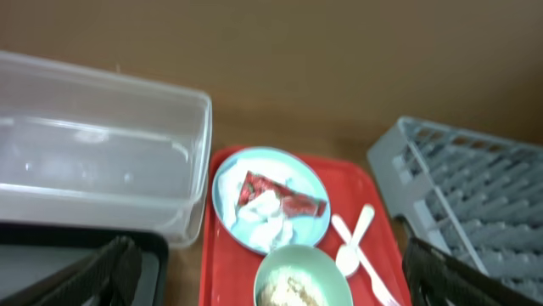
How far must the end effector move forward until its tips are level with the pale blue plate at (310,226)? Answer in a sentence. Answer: Looking down the gripper's axis, the fingertips are behind the pale blue plate at (310,226) by 25.6 centimeters.
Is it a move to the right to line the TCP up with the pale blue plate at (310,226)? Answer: yes
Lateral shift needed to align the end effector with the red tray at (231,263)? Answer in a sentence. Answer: Laterally, the red tray at (231,263) lies away from the gripper tips by 5.2 centimeters to the left.
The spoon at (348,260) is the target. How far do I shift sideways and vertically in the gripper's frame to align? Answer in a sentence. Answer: It's 10.4 centimeters to the right and 22.3 centimeters down in the gripper's frame.
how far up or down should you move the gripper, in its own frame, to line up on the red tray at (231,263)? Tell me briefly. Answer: The gripper should go 20.7 centimeters down.
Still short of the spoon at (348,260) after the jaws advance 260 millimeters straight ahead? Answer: no
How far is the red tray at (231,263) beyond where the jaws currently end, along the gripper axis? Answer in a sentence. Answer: In the pointing direction, the distance still to close between the jaws and the red tray at (231,263) is 18.3 centimeters.
